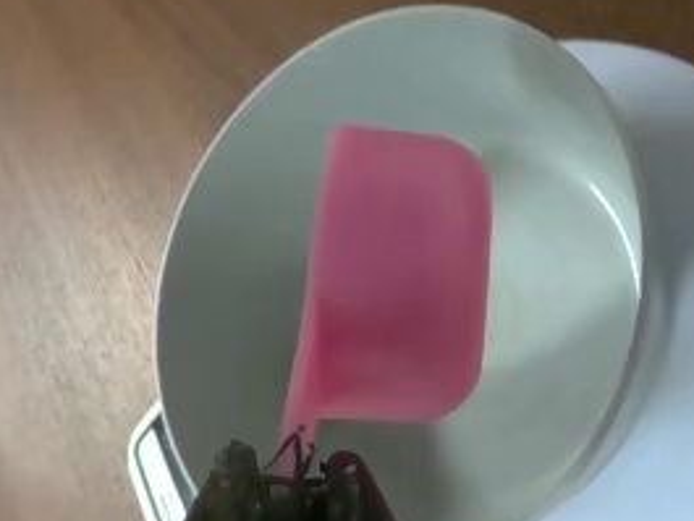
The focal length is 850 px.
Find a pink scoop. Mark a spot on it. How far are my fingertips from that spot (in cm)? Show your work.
Where the fingertips would meet: at (305, 494), depth ≈ 9.5 cm
Pink scoop: at (386, 367), depth ≈ 13.3 cm
Ahead = object depth − fingertip depth = 13.3 − 9.5 = 3.8 cm
Right of the fingertips ≈ 1.3 cm
Down from the fingertips ≈ -0.6 cm
Distance = √(ahead² + right² + down²) = √(3.8² + 1.3² + (-0.6)²) = 4.1 cm
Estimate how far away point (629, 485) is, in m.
0.173
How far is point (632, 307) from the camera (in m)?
0.178
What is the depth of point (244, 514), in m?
0.075
